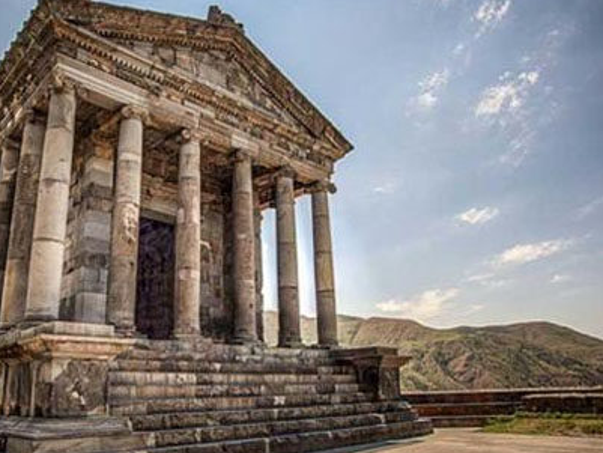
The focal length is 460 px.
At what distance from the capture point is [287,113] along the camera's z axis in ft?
49.8

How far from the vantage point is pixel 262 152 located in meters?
13.8

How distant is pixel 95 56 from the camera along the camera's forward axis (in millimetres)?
10082

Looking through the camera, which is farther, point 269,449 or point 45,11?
point 45,11

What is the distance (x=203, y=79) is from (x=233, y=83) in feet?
3.79

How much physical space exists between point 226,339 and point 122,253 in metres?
6.39

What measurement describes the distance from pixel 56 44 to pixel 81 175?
4029 mm

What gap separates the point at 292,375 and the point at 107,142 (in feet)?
27.2

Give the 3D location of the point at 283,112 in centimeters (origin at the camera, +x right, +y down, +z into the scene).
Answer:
(-64, -368, 1504)

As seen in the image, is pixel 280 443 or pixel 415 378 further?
pixel 415 378

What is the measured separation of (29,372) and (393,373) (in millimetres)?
8042

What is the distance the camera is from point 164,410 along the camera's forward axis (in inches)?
273

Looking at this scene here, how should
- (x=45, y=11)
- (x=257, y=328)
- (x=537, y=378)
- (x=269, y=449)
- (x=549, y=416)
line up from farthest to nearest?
(x=537, y=378), (x=257, y=328), (x=549, y=416), (x=45, y=11), (x=269, y=449)

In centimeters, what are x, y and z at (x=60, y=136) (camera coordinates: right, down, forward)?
(-489, -183, 895)

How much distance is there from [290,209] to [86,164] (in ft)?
19.9

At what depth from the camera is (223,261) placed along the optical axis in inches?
635

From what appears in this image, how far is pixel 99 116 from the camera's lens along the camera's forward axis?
39.1 ft

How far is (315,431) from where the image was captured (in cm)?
796

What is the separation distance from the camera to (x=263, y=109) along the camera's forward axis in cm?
1421

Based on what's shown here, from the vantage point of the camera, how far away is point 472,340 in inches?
1777

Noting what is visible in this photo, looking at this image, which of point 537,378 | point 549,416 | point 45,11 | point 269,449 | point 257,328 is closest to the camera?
point 269,449

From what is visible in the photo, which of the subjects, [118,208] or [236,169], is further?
[236,169]

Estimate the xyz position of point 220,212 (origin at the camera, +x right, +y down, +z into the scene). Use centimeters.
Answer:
(-303, -49, 1670)
